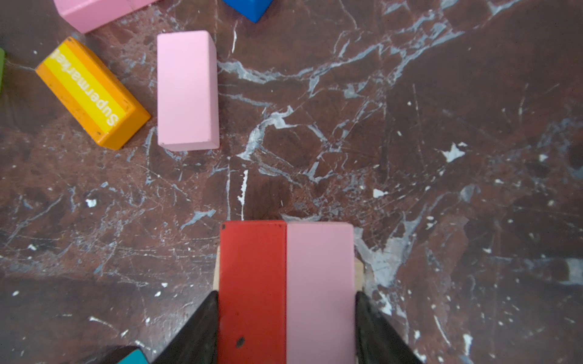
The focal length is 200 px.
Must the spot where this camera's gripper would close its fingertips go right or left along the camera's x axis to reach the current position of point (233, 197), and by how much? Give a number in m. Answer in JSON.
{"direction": "left", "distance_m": 0.029}

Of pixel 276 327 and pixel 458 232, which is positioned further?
pixel 458 232

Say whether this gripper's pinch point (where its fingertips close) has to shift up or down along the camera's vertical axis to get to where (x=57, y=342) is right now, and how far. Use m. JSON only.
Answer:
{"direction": "down", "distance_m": 0.036}

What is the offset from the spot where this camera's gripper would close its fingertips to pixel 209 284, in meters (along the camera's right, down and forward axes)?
(-0.042, 0.005, 0.025)

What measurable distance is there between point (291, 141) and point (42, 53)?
16.9 centimetres

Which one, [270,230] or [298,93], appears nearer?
[270,230]

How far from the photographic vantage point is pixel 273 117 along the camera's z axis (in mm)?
126

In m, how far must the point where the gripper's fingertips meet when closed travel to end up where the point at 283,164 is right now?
0.068

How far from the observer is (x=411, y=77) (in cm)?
12.7

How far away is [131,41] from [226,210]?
0.392 ft

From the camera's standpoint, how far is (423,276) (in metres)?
0.117

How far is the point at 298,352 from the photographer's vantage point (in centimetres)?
8.5

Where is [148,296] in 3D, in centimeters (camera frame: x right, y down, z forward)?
(-7.9, 6.2, 11.9)

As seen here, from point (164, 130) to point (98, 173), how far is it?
0.181ft

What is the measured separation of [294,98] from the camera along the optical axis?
0.415 feet

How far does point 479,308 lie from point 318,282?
10.2 cm

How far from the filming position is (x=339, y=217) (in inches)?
4.74

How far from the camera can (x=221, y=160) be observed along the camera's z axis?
125 mm

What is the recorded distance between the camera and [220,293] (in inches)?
3.50

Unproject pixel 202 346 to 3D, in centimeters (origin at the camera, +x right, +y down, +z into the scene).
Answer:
(-3.0, 5.7, 7.6)

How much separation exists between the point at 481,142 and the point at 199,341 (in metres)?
0.173

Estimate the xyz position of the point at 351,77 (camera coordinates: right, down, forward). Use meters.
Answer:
(0.042, -0.061, 0.127)

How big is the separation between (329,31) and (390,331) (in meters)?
0.150

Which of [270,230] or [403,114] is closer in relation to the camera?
[270,230]

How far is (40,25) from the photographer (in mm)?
134
